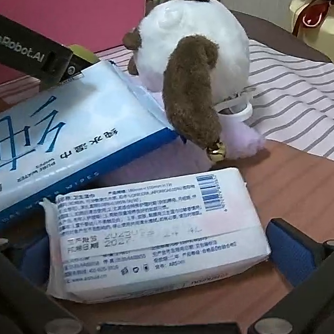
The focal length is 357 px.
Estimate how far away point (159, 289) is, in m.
0.125
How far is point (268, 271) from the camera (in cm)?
14.6
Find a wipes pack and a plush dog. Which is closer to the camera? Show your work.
Wipes pack: at (158, 237), depth ≈ 12.7 cm
Plush dog: at (191, 56), depth ≈ 16.1 cm
Compare the depths: 12.7 < 16.1
Closer to the camera: wipes pack
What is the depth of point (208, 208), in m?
0.136
